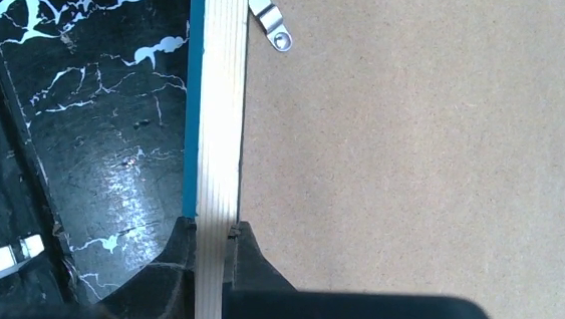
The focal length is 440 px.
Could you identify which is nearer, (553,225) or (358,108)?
(358,108)

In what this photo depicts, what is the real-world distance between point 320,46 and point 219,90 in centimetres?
8.1

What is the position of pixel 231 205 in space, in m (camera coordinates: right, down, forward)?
(-0.016, 0.014, 0.136)

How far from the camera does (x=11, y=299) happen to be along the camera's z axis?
0.233 meters

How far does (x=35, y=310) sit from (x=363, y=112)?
0.189m

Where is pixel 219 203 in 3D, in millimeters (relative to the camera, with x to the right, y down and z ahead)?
(-20, 14, 134)

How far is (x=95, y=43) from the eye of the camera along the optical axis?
23.5 centimetres

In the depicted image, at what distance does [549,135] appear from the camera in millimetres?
246

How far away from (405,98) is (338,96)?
0.035 meters

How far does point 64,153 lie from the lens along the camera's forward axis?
23.4cm

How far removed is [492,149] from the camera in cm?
23.5

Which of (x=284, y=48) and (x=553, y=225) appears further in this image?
(x=553, y=225)

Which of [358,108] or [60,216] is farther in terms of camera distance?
[60,216]

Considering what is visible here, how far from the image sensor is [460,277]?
238 mm

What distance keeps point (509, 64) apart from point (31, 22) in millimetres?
253

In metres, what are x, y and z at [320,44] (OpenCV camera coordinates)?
(0.016, -0.051, 0.198)

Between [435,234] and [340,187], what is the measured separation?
0.198 feet

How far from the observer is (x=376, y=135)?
212 mm

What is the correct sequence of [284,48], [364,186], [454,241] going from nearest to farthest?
[284,48]
[364,186]
[454,241]

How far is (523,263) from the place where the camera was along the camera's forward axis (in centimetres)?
25.1

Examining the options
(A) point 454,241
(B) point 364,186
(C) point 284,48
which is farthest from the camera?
(A) point 454,241

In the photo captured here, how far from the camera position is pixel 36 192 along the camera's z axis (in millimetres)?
235

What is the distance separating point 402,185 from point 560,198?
100mm
